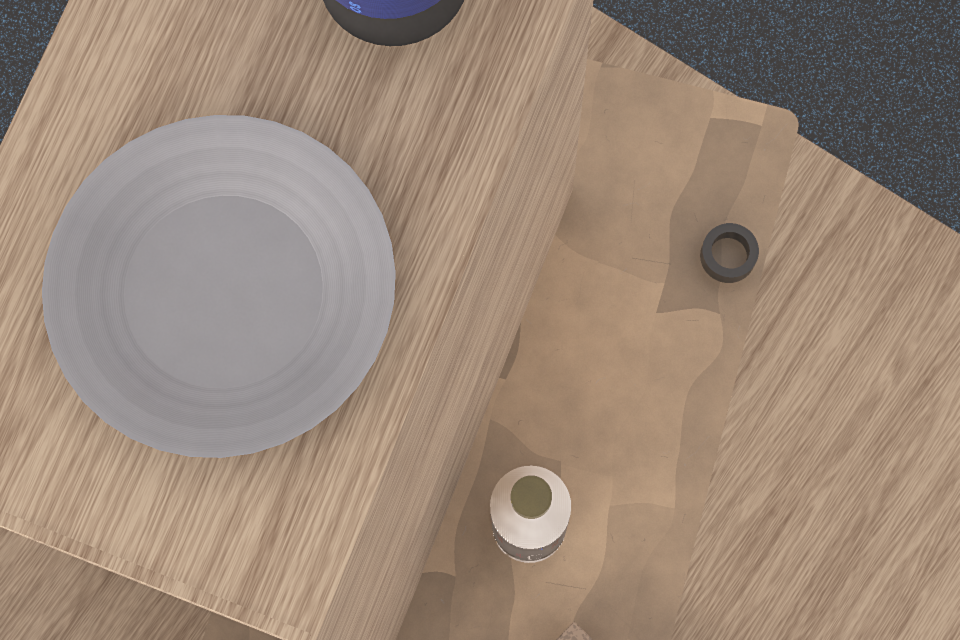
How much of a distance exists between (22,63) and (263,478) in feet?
4.68

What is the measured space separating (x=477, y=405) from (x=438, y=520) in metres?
0.10

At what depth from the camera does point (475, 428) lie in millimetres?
1420

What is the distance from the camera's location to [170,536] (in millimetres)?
945

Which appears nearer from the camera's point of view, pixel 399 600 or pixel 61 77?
pixel 61 77

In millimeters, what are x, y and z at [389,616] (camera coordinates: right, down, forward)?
(-67, 218, 1287)

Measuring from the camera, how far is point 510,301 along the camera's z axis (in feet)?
4.31

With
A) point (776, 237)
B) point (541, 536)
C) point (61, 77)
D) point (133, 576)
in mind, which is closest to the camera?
point (133, 576)

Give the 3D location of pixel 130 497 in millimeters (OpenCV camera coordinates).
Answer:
(-190, 97, 950)

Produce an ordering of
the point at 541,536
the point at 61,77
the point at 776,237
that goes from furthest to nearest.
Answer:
the point at 776,237
the point at 541,536
the point at 61,77

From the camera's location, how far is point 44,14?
2.25 meters

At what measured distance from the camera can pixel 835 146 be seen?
86.18 inches

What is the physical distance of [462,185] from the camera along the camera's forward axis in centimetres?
98.8

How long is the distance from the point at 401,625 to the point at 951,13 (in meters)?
1.23

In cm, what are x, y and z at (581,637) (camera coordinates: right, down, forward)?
(7.9, 24.6, 135.5)

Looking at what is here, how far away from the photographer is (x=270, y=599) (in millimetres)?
936

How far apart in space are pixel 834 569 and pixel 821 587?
18mm

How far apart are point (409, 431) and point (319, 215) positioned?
13.3cm

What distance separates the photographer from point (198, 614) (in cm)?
142.3

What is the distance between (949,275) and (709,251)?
206mm

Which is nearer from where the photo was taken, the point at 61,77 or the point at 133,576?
the point at 133,576

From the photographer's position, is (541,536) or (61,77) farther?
(541,536)

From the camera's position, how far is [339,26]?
1.01m
